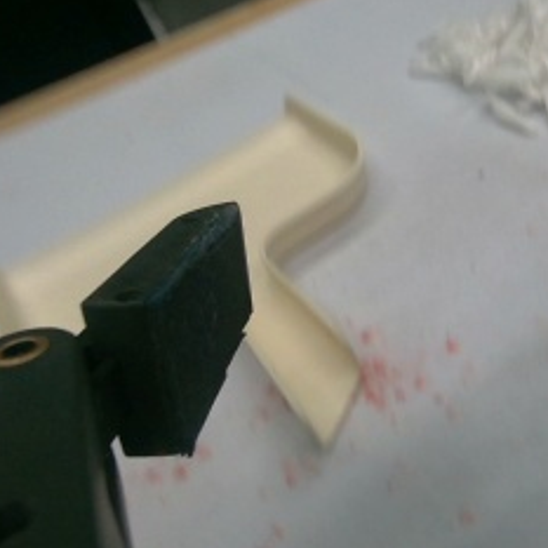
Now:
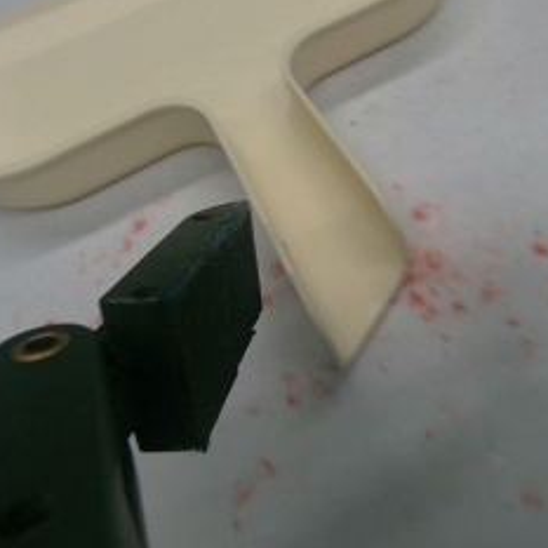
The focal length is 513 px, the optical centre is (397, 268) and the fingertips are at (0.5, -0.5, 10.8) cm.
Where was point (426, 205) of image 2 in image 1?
[369, 330]
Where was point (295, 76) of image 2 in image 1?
[270, 258]
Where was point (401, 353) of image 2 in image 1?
[363, 433]
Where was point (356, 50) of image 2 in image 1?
[311, 235]
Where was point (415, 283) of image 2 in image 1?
[367, 384]
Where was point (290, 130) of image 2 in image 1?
[270, 295]
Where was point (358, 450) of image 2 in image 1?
[341, 506]
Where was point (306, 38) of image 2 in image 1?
[277, 232]
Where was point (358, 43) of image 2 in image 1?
[312, 230]
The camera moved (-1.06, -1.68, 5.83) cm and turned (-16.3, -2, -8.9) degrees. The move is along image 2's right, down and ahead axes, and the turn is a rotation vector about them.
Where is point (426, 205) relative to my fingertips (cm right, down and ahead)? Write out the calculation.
Match in image 1: (369, 330)
Lens distortion: small
With the camera's turn undone = (369, 330) rotated by (16.3, 2, 8.9) degrees = (389, 180)
Parallax in x = 389 − 426 = -37 px
Pixels from centre = 389 − 397 = -8 px
Depth = (focal length × move right − pixels from centre × move ahead) ÷ parallax = (513 × (-1.06) − (-8) × 5.83) ÷ (-37) = (-543.78 − (-46.64)) ÷ (-37) = -497.14 ÷ (-37) = 13.4 cm
Right of the camera = (x − centre x) × depth ÷ focal length = (426 − 397) × 13.4 ÷ 513 = 0.8 cm
Down from the camera = (y − centre y) × depth ÷ focal length = (205 − 268) × 13.4 ÷ 513 = -1.6 cm
From the fingertips = (right, down, depth) − fingertips = (0.8, -1.6, 13.4) − (0.5, -0.5, 10.8) = (0.3, -1.1, 2.6) cm
Would closing now pinch that exact spot? no
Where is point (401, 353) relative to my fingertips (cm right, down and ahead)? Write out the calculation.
Match in image 1: (363, 433)
Lens distortion: small
With the camera's turn undone = (363, 433) rotated by (16.3, 2, 8.9) degrees = (369, 277)
Parallax in y = 277 − 353 = -76 px
Pixels from centre = 277 − 268 = 9 px
Depth = (focal length × move down − pixels from centre × move ahead) ÷ parallax = (513 × (-1.68) − 9 × 5.83) ÷ (-76) = (-861.84 − 52.47) ÷ (-76) = -914.31 ÷ (-76) = 12.0 cm
Right of the camera = (x − centre x) × depth ÷ focal length = (401 − 397) × 12.0 ÷ 513 = 0.1 cm
Down from the camera = (y − centre y) × depth ÷ focal length = (353 − 268) × 12.0 ÷ 513 = 2.0 cm
From the fingertips = (right, down, depth) − fingertips = (0.1, 2.0, 12.0) − (0.5, -0.5, 10.8) = (-0.4, 2.5, 1.2) cm
Would closing now pinch that exact spot? no
